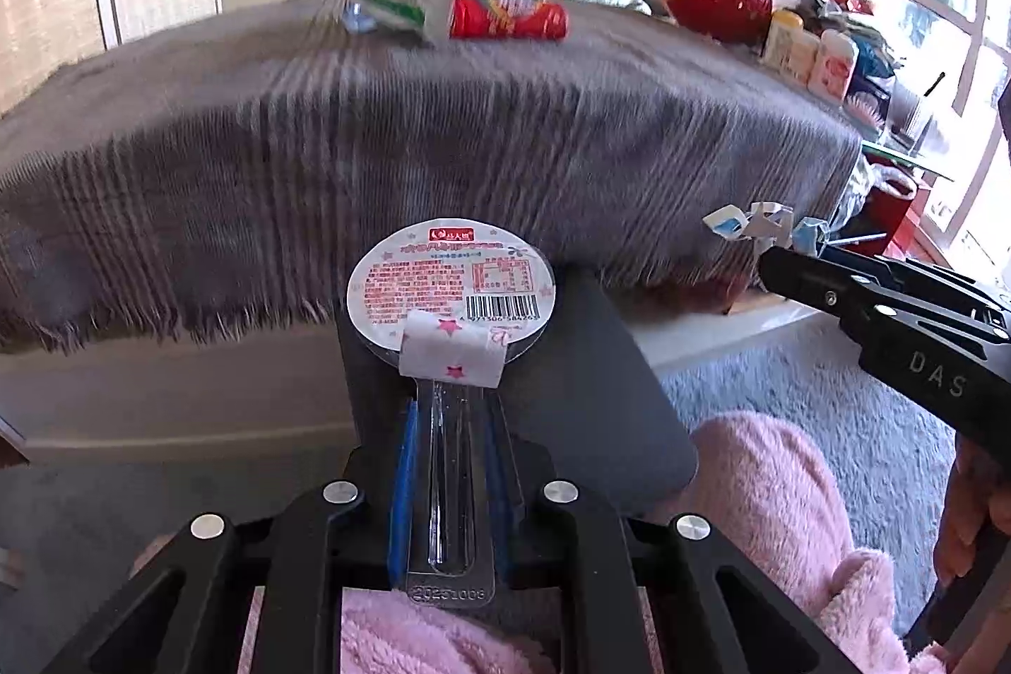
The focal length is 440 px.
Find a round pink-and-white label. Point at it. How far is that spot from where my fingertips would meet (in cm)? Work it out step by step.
Where the fingertips would meet: pixel (450, 415), depth ≈ 13.1 cm
Round pink-and-white label: pixel (451, 287), depth ≈ 14.0 cm
Ahead = object depth - fingertip depth = 14.0 - 13.1 = 0.9 cm
Right of the fingertips ≈ 0.0 cm
Down from the fingertips ≈ -3.9 cm
Distance = √(ahead² + right² + down²) = √(0.9² + 0.0² + (-3.9)²) = 4.0 cm
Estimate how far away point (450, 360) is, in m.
0.113
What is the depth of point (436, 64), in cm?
20.9
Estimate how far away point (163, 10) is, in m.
0.633
